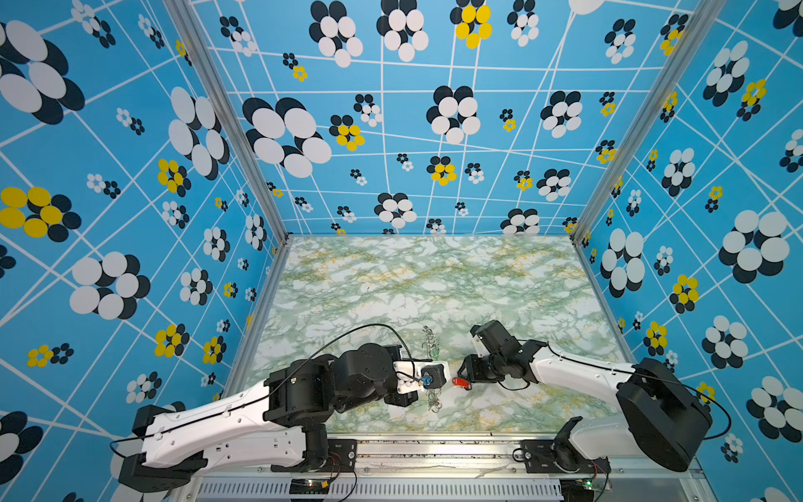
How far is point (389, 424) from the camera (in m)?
0.800
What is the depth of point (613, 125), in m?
0.916
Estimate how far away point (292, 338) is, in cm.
95.4
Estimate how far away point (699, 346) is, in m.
0.739
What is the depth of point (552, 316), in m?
0.996
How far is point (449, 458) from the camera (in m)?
0.762
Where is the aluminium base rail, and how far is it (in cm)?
(407, 468), 73.7 cm
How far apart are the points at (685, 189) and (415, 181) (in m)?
0.749
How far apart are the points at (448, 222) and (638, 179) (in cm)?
61.9
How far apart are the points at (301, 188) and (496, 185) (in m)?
0.692
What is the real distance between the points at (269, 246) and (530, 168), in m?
0.991
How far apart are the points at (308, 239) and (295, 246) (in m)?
0.055
